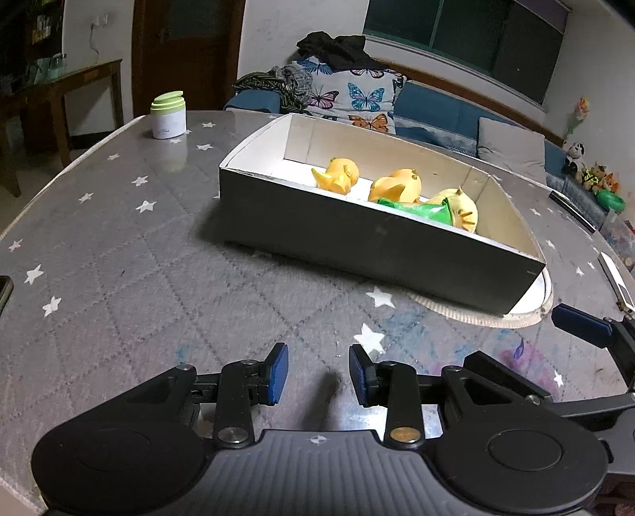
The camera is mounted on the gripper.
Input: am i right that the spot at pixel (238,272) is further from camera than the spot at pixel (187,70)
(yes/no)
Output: no
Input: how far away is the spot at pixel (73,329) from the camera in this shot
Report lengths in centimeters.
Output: 16.1 centimetres
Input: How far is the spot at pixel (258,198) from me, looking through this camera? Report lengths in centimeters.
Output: 20.6 centimetres
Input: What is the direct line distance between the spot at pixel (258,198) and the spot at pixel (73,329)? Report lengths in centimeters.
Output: 17.6 centimetres
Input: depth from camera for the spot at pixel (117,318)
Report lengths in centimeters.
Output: 17.7 centimetres
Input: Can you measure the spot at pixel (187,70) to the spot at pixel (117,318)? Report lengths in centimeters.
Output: 229.4 centimetres
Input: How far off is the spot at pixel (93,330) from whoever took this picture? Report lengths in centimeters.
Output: 16.5 centimetres
